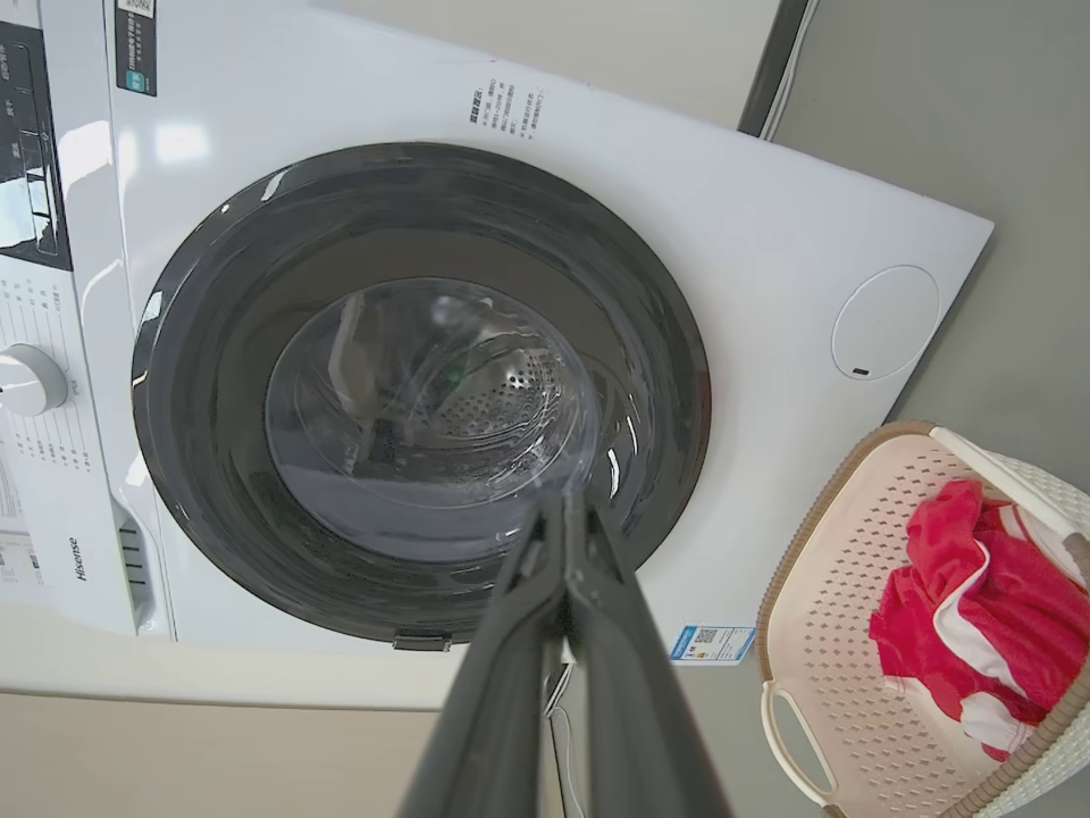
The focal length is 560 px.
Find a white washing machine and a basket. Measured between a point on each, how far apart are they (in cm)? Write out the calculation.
White washing machine: at (392, 285), depth ≈ 43.7 cm
Basket: at (906, 768), depth ≈ 44.4 cm
Difference across the image ≈ 57.1 cm
Depth difference = 44.4 − 43.7 = 0.7 cm
Straight-line distance = √(difference across the image² + depth difference²) = √(57.1² + 0.7²) = 57.1 cm
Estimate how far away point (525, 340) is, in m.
0.48
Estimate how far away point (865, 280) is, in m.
0.48
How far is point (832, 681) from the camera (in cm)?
51.0
